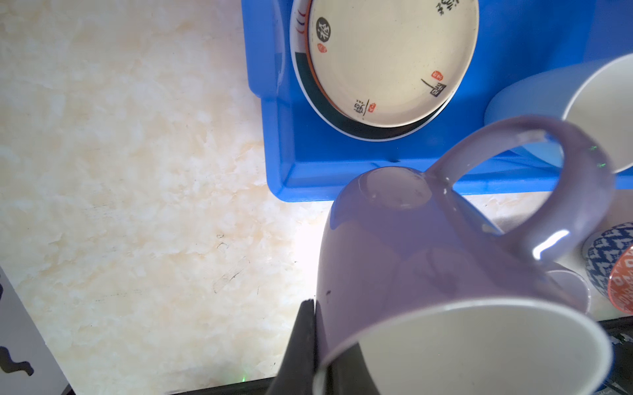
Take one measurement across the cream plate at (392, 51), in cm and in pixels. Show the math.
Real size: about 14.7 cm
Opposite edges: (311, 63), (469, 63)
Size in the image = 469 - 311 = 158 px
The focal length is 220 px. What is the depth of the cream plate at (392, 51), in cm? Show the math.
Distance from the camera = focal length * real size / size in the image = 220 * 14.7 / 158 = 20.5 cm
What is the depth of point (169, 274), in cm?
30.1
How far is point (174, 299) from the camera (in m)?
0.312
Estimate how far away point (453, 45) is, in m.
0.203
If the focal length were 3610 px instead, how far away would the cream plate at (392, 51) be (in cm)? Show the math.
Distance from the camera = focal length * real size / size in the image = 3610 * 14.7 / 158 = 335.9 cm
